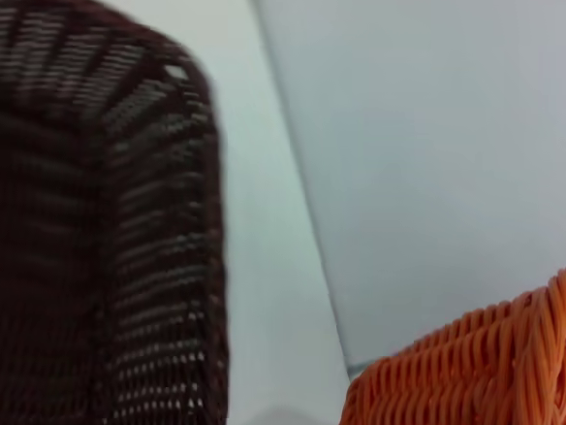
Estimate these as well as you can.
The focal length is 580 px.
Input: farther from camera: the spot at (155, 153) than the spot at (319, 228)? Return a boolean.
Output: false
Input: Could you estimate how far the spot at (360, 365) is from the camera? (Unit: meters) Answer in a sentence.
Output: Relative to the camera, the spot at (360, 365) sits at a depth of 0.550 meters.
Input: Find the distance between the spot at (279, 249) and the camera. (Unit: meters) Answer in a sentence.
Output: The spot at (279, 249) is at a depth of 0.522 meters.
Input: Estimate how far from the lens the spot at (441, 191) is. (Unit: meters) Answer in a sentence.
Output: The spot at (441, 191) has a depth from the camera of 0.508 meters.
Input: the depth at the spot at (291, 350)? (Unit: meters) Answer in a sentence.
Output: The depth of the spot at (291, 350) is 0.493 meters.
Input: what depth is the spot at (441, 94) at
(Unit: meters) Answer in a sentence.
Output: The image puts the spot at (441, 94) at a depth of 0.496 meters.
